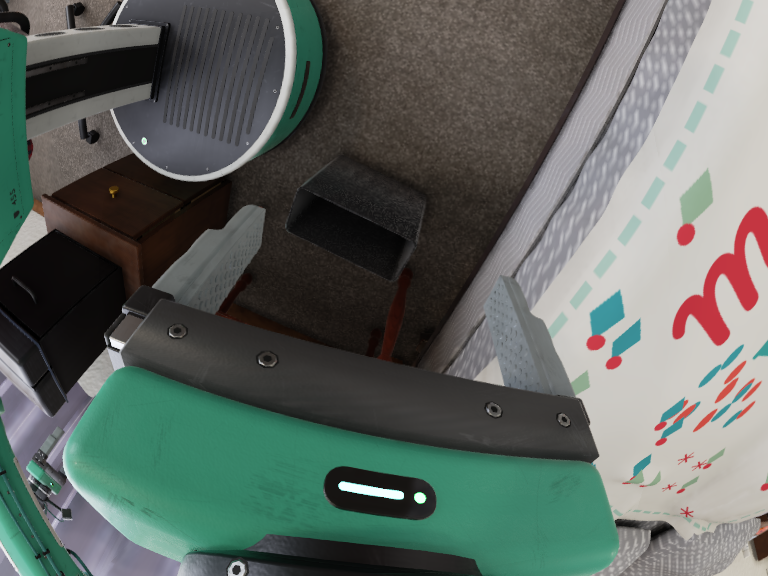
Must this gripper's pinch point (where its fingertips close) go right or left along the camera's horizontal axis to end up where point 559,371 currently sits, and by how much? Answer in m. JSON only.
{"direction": "right", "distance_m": 0.063}

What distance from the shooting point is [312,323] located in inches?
52.69

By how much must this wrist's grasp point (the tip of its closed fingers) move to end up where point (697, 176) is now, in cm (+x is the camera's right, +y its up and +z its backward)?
(29.8, 9.2, -7.7)

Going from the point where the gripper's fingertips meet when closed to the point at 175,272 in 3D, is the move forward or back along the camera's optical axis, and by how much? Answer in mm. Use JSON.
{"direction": "back", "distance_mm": 64}

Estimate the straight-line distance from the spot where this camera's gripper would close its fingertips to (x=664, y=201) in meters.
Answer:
0.303

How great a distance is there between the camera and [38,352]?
0.484 metres

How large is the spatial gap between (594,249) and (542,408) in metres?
0.341

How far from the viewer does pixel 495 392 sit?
0.266ft

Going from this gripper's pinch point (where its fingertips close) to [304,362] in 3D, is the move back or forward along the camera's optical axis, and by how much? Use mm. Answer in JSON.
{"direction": "back", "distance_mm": 92}

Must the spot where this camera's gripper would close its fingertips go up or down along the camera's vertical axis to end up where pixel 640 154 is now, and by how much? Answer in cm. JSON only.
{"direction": "up", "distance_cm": 12.9}

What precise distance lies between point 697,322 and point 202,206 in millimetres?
1127

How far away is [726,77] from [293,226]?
2.679 feet

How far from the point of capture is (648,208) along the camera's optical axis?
288 millimetres

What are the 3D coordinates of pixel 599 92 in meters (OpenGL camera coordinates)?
(0.377, 0.342, -0.493)

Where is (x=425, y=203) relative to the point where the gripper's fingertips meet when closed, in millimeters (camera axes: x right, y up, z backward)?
(112, 212, -780)

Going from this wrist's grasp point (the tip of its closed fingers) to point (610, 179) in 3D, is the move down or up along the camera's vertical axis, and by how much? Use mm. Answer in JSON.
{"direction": "up", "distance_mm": 122}

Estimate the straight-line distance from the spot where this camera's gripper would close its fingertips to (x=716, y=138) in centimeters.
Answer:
34.0

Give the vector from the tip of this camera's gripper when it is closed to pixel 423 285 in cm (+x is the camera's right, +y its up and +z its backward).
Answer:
(12.7, -0.5, -98.9)

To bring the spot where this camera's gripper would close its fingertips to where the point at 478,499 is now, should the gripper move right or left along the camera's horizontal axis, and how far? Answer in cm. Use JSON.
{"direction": "right", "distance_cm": 1.8}

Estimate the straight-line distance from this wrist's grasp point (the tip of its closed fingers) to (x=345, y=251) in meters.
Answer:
0.668
